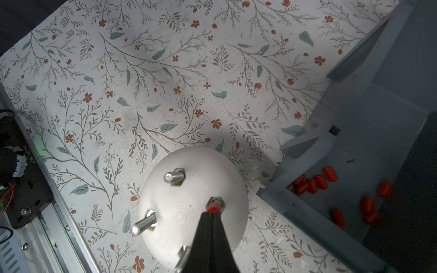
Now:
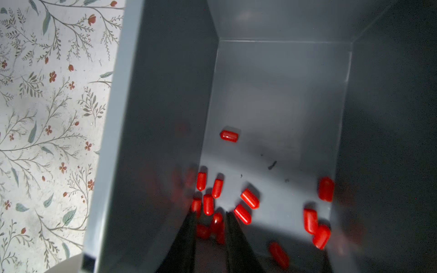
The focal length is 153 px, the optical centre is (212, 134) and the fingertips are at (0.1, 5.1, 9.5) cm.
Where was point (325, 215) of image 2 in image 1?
[379, 204]
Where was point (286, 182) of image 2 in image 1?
[356, 175]
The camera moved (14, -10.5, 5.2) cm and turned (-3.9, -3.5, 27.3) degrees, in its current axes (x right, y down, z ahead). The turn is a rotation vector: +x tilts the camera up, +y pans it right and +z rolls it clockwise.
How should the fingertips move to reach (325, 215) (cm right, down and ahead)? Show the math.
Match in image 1: (379, 204)
Lens distortion: small
Without the rotation = (379, 204) rotated by (3.9, 3.5, -27.3) degrees = (411, 106)
Shift in y = 106 − 215 = -109 px
Pixels from centre = 106 − 134 = -28 px
Depth = (focal length × move down − pixels from centre × move ahead) ÷ shift = (153 × (-10.5) − (-28) × 5.2) ÷ (-109) = (-1606.5 − (-145.6)) ÷ (-109) = -1460.9 ÷ (-109) = 13.4 cm
Right of the camera ≈ 10.0 cm
Down from the camera ≈ 6.6 cm
From the fingertips = (right, down, depth) − fingertips = (10.0, 6.6, 13.4) − (0.1, 5.1, 9.5) = (9.9, 1.5, 3.9) cm
Would the fingertips close on that exact spot? no
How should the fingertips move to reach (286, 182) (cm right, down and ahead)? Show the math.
Match in image 1: (356, 175)
Lens distortion: small
Without the rotation = (356, 175) rotated by (3.9, 3.5, -27.3) degrees = (375, 90)
Shift in y = 90 − 182 = -92 px
Pixels from centre = 90 − 134 = -44 px
Depth = (focal length × move down − pixels from centre × move ahead) ÷ shift = (153 × (-10.5) − (-44) × 5.2) ÷ (-92) = (-1606.5 − (-228.8)) ÷ (-92) = -1377.7 ÷ (-92) = 15.0 cm
Right of the camera ≈ 7.3 cm
Down from the camera ≈ 4.4 cm
From the fingertips = (right, down, depth) − fingertips = (7.3, 4.4, 15.0) − (0.1, 5.1, 9.5) = (7.2, -0.7, 5.5) cm
Would the fingertips close on that exact spot? no
